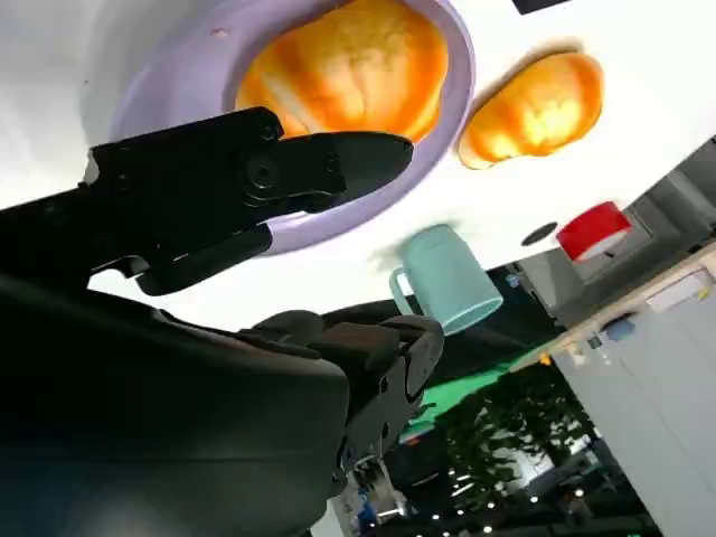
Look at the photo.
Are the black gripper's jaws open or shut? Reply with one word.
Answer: Open
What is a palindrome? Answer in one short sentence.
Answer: A palindrome is a word or phrase that reads the same forwards and backwards.
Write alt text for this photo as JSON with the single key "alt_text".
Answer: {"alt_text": "A black robot gripper above a white table with household items on it"}
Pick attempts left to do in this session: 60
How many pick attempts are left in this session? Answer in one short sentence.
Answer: There are 60 pick attempts left in this session.
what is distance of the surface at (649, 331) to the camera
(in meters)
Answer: 1.92
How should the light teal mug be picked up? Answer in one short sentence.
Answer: Grip it gently by its handle or around its sides, keeping it steady.
